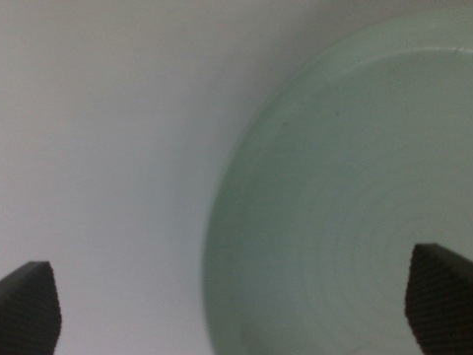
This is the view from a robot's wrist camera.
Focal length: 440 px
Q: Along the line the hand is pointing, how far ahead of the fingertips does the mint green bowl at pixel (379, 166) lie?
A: 3 in.
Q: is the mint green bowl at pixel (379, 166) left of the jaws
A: No.
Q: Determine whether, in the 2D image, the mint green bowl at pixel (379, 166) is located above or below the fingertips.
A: Above.
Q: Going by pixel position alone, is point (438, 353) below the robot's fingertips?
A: Yes.
